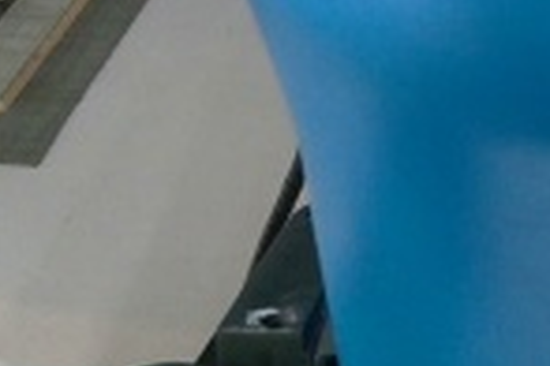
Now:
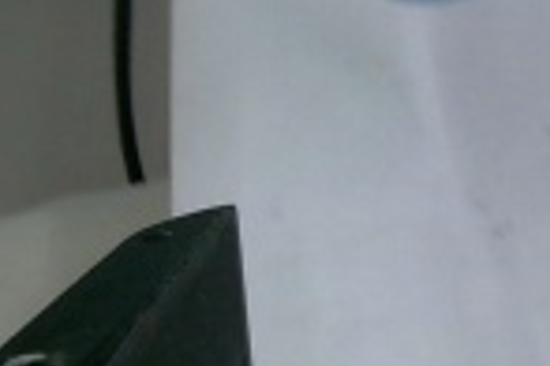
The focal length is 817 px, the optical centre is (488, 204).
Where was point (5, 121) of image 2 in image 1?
[137, 196]
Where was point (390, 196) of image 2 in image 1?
out of view
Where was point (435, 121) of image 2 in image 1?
out of view
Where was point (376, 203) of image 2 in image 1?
out of view
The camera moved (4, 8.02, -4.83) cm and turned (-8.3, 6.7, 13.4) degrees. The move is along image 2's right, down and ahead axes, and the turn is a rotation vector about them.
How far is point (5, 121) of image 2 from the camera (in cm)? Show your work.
In image 1: (137, 196)
Lens distortion: small
Corrected for the turn = (137, 196) rotated by (8.3, -6.7, -13.4) degrees = (10, 173)
Parallax in y = 173 - 121 = 52 px
Pixels from centre = 173 - 204 = -31 px
Depth = (focal length * move down - pixels from centre * move ahead) / parallax = (817 * 8.02 - (-31) * (-4.83)) / 52 = (6552.34 - 149.73) / 52 = 6402.61 / 52 = 123.1 cm
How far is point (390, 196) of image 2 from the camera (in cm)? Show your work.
In image 1: out of view, so can't triangulate
Depth by eye ~ 31.4 cm
